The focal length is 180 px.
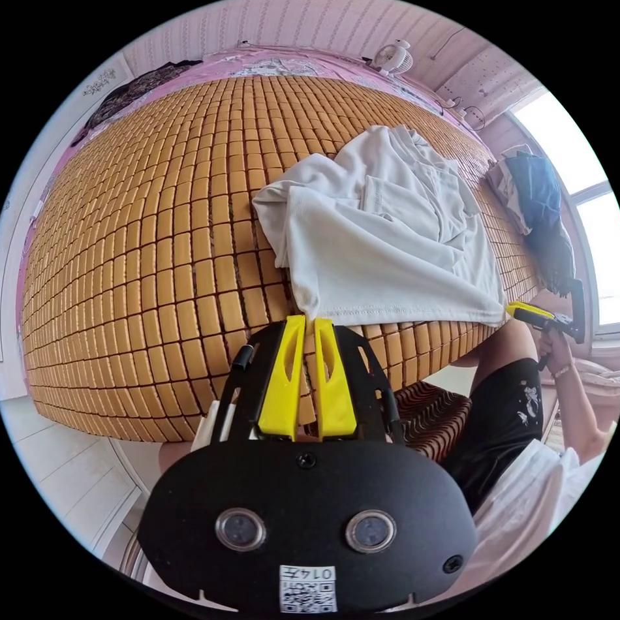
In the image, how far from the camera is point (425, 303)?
0.795ft

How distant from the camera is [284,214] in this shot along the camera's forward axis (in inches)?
8.31

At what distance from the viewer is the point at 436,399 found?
366 millimetres

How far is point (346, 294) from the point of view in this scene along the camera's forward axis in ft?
0.719

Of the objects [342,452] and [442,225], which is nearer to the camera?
[342,452]

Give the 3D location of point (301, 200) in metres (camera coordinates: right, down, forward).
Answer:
(-0.009, -0.120, 0.181)

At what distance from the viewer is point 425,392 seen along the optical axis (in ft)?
1.367

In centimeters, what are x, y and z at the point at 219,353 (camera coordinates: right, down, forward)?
(-10.2, 4.8, 18.9)

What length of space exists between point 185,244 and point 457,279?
0.399 metres

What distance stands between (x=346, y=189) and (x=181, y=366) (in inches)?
11.88

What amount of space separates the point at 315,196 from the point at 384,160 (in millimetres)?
175

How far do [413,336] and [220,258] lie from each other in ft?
0.913

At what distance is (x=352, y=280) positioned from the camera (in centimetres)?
21.7

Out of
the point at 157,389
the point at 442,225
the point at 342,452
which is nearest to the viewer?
the point at 342,452

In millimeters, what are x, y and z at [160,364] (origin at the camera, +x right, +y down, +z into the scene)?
(-182, 64, 173)

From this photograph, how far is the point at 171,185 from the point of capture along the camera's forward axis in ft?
0.637

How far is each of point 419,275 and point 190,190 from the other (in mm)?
345

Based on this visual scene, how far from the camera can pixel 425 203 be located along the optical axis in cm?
22.3

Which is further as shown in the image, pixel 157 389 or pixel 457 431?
pixel 457 431

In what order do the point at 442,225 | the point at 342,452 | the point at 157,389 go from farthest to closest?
the point at 442,225 → the point at 157,389 → the point at 342,452

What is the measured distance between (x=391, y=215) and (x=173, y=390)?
0.364 m

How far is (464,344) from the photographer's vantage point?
10.49 inches

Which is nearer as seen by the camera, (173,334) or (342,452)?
(342,452)
